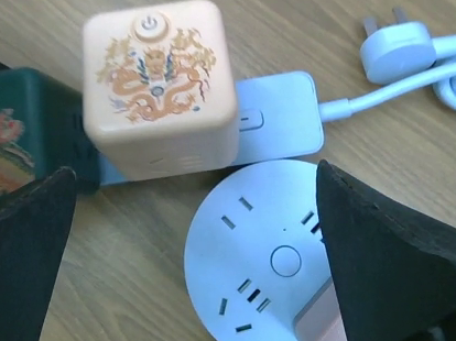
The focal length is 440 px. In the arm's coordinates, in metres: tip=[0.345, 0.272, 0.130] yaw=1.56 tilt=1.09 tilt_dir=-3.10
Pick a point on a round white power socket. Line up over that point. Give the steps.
Round white power socket: at (257, 263)
Spot straight below the gripper: (215, 189)
Gap right in the image ≈ 0.020 m
Gap up in the image ≈ -0.036 m
Image right, in the arm's axes = (cos(yaw), sin(yaw)) = (cos(1.56), sin(1.56)) = (0.011, 1.000)
Image up, in the arm's axes = (-sin(yaw), cos(yaw)) = (-1.000, 0.011)
Move = gap right × image right + gap up × image up = 0.020 × (0.011, 1.000) + (-0.036) × (-1.000, 0.011) = (0.036, 0.020) m
New position = tip + move = (0.345, 0.272) + (0.036, 0.020) = (0.381, 0.292) m
Distance to move = √(0.036² + 0.020²) = 0.041 m
Lined up already (within 0.02 m)? 0.041 ≥ 0.02, so no
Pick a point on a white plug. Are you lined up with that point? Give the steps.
White plug: at (397, 51)
Spot straight below the gripper: (215, 189)
Gap right in the image ≈ 0.095 m
Gap up in the image ≈ 0.068 m
Image right, in the arm's axes = (cos(yaw), sin(yaw)) = (cos(1.56), sin(1.56)) = (0.011, 1.000)
Image up, in the arm's axes = (-sin(yaw), cos(yaw)) = (-1.000, 0.011)
Move = gap right × image right + gap up × image up = 0.095 × (0.011, 1.000) + 0.068 × (-1.000, 0.011) = (-0.067, 0.096) m
New position = tip + move = (0.345, 0.272) + (-0.067, 0.096) = (0.278, 0.368) m
Distance to move = √((-0.067)² + 0.096²) = 0.117 m
Lined up (within 0.02 m)? 0.117 ≥ 0.02, so no
